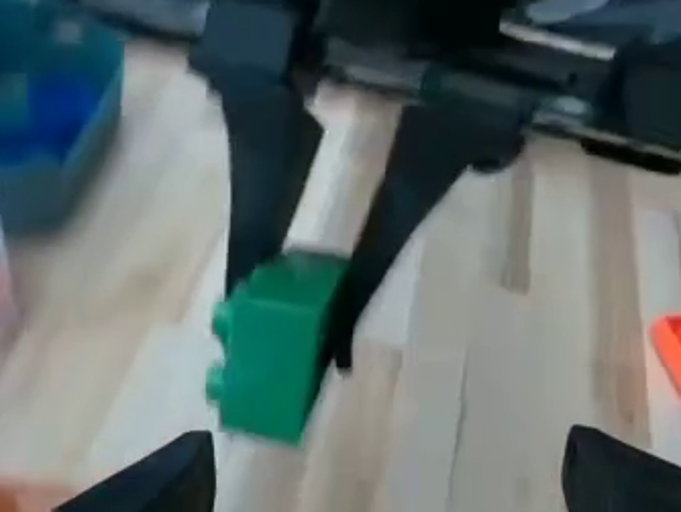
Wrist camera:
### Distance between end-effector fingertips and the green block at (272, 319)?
It measures 4.5 cm.

